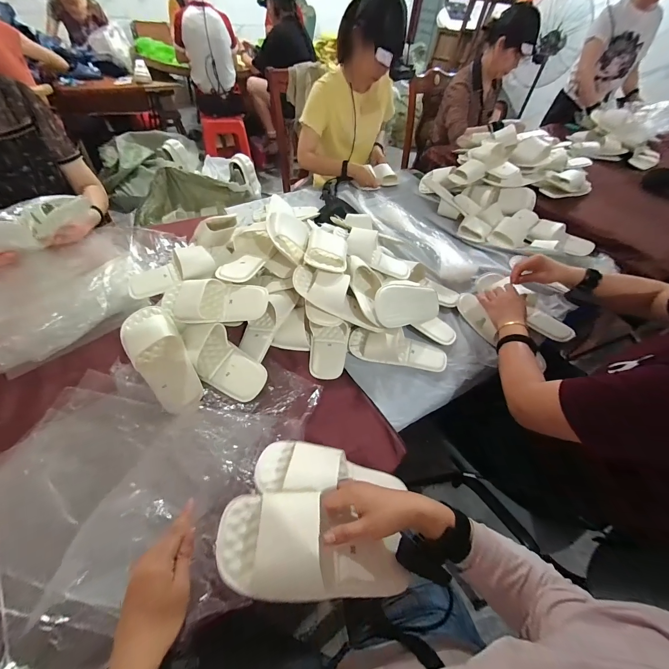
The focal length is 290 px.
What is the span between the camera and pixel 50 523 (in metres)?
0.426

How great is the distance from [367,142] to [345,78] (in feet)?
0.775

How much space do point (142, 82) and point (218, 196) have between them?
1.317 meters

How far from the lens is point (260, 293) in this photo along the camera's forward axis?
616 mm

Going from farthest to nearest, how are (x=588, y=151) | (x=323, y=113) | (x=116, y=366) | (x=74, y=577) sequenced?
1. (x=588, y=151)
2. (x=323, y=113)
3. (x=116, y=366)
4. (x=74, y=577)

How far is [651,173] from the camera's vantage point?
110.1 cm

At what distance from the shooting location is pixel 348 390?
62.9cm

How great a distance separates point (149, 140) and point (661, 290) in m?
2.495

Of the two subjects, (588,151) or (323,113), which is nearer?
(323,113)

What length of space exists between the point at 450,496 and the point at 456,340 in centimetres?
63.0

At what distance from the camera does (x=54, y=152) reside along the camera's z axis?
0.854 m

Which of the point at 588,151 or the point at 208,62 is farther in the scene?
the point at 208,62

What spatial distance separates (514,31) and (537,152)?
0.561 metres

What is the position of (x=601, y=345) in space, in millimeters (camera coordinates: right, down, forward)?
(1163, 46, 1280)

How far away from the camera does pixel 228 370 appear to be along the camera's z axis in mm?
609

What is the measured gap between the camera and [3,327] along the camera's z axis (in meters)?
0.568

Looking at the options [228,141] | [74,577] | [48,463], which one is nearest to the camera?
[74,577]

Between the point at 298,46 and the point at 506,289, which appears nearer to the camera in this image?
the point at 506,289

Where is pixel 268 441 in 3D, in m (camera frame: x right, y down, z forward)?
(-0.121, 0.197, 0.541)

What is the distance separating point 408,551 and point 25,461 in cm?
61.6

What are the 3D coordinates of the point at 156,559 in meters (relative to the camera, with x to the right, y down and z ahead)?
(-0.201, 0.253, 0.331)

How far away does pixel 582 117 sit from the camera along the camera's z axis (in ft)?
4.845

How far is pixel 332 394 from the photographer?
24.37 inches
